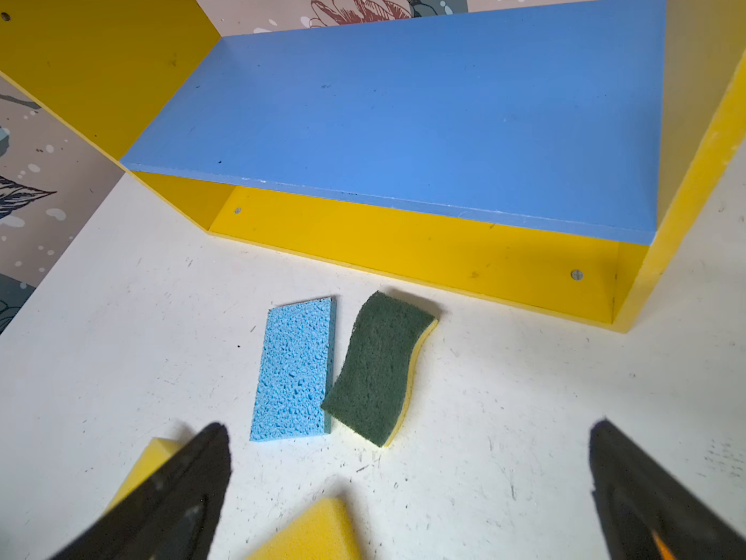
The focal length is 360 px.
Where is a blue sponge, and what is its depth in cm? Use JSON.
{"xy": [295, 379], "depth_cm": 34.5}
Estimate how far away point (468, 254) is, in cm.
36.2
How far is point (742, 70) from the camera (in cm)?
11.1
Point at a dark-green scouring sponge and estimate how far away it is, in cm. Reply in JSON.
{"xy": [370, 395], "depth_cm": 30.9}
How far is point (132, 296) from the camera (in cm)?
48.7
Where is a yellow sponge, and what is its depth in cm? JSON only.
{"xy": [316, 536], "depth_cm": 26.5}
